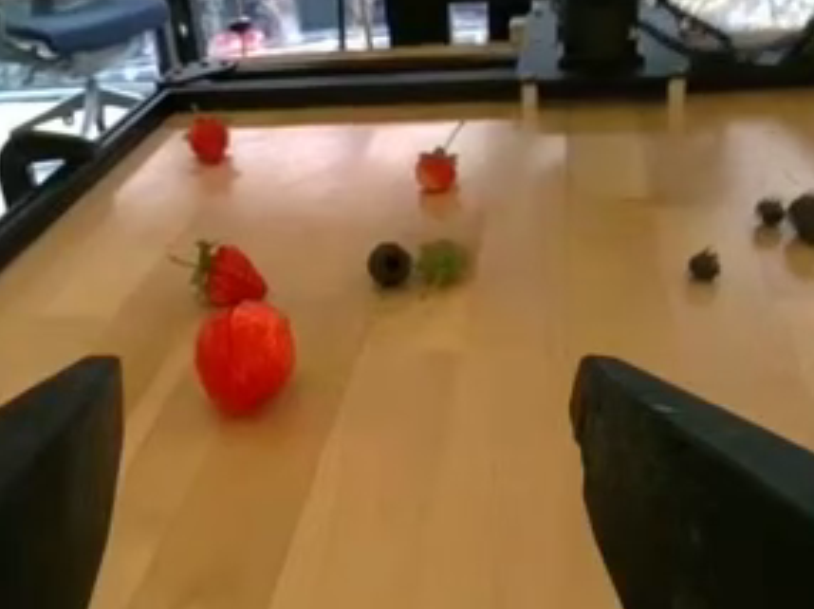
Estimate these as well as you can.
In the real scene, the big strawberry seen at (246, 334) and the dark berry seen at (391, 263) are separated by 0.130 meters, point to point.
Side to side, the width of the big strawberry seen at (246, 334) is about 0.044 meters.
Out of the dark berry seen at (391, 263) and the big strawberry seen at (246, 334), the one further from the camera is the dark berry.
